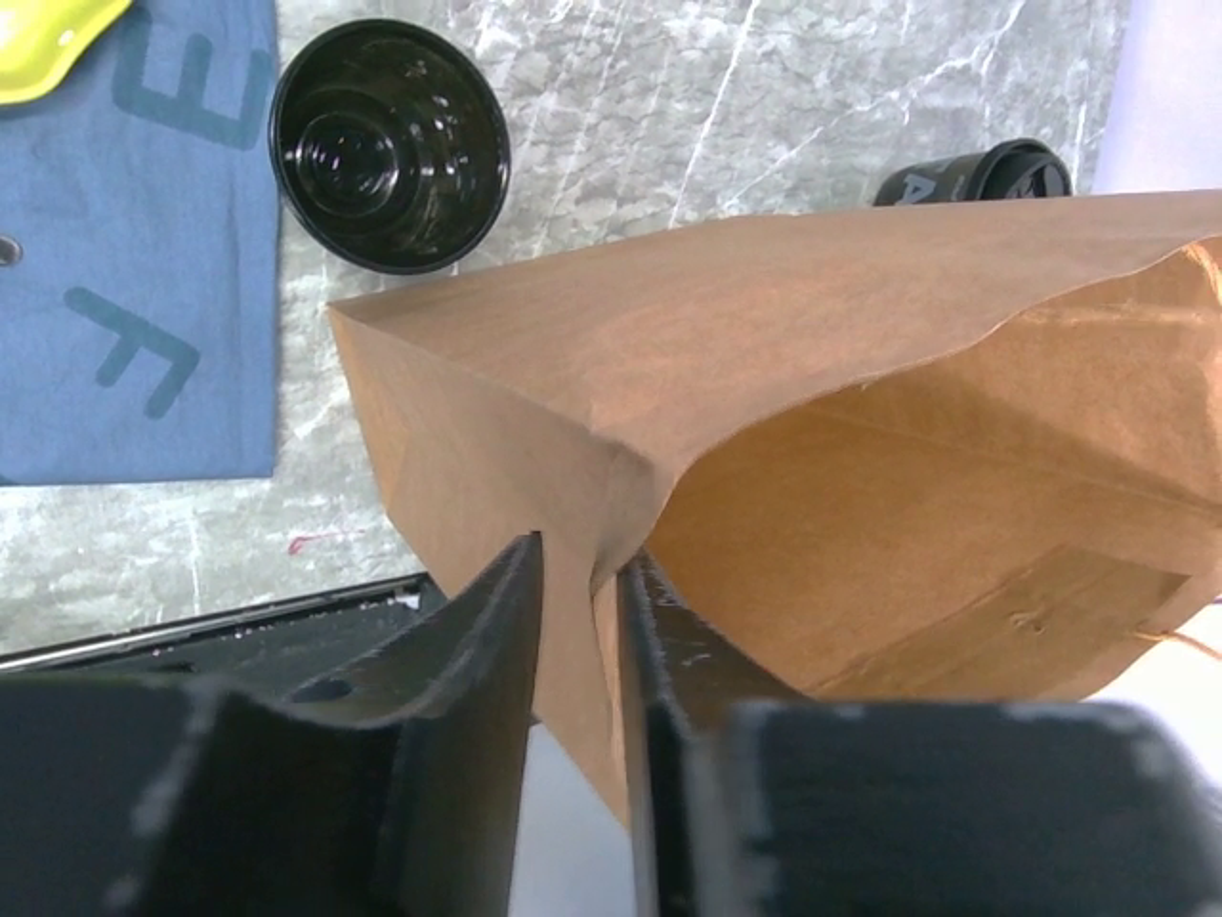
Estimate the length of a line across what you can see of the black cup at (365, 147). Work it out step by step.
Actual size: about 8.8 cm
Endpoints: (270, 147), (508, 147)
Apparent size = 508 - 270 = 238 px
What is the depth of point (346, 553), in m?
0.415
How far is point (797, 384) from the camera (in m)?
0.144
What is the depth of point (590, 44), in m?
0.402
